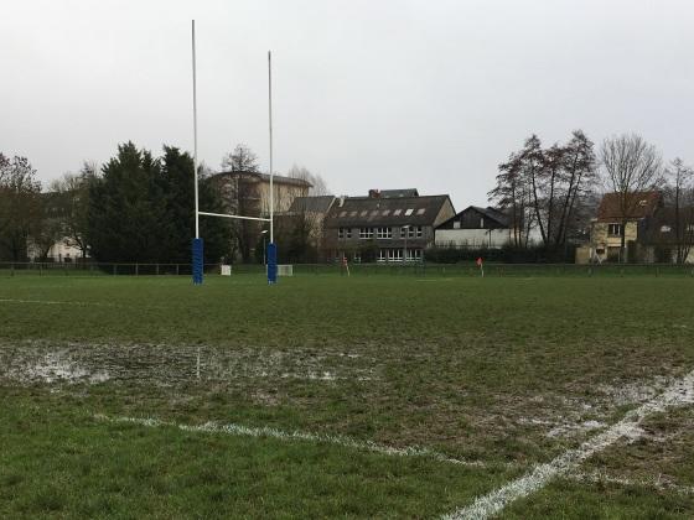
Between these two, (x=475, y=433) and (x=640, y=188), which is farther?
(x=640, y=188)

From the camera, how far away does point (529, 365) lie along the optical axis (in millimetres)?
9143

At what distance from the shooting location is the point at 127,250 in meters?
54.5

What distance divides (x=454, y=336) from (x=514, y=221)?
51.0 metres

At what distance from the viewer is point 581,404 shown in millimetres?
6804

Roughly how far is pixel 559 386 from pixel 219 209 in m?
53.6

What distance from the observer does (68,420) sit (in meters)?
5.82

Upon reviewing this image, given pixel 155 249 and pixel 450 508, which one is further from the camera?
pixel 155 249

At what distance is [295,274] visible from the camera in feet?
176

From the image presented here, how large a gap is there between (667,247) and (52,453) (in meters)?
67.5

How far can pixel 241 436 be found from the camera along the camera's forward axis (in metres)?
5.36

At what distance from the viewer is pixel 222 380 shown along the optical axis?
7.97 meters

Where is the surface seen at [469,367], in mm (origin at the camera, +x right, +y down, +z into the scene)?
(1597, 1409, 9008)

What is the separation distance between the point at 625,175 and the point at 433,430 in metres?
59.0

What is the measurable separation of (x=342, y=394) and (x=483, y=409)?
150 centimetres

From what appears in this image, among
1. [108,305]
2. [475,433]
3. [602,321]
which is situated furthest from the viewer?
[108,305]

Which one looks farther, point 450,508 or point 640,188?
point 640,188

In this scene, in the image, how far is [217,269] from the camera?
2264 inches

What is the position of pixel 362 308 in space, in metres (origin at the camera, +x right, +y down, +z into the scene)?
(0.42, 1.36, 18.81)

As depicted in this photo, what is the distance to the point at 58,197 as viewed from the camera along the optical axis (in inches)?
2672

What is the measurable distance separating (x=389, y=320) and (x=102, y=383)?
28.7 ft

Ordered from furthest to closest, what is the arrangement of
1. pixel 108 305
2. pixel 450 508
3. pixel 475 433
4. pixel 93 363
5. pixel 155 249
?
pixel 155 249 → pixel 108 305 → pixel 93 363 → pixel 475 433 → pixel 450 508

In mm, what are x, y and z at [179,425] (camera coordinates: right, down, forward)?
(-1442, 1420, 5737)
